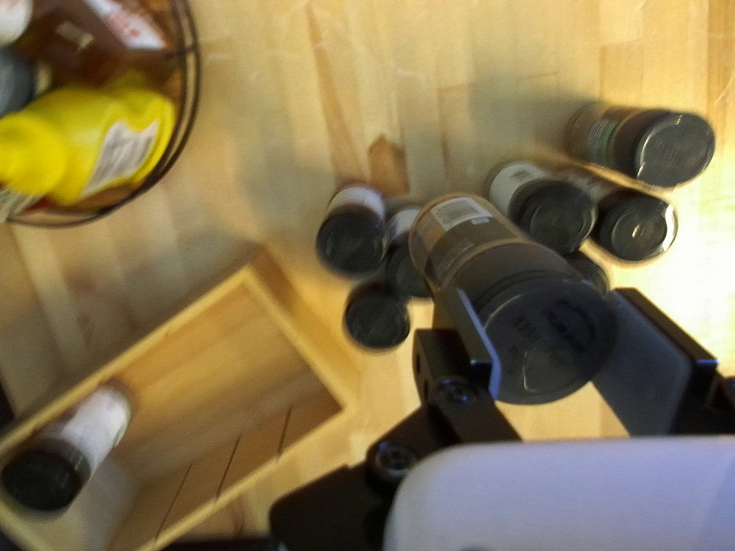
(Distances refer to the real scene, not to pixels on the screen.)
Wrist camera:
> So how far is the spot at pixel (162, 206) from the spot at pixel (378, 225)?
around 20.6 centimetres
> How far into the scene is the yellow squeeze bottle @ (77, 143), counting from the camera?
around 27.4 centimetres
> how far between the spot at pixel (610, 109) and the yellow squeeze bottle @ (77, 143)
around 32.4 centimetres
> Using depth, how far is the larger dark-lidded jar @ (485, 245) from the spot at pixel (673, 141)?
around 18.0 centimetres
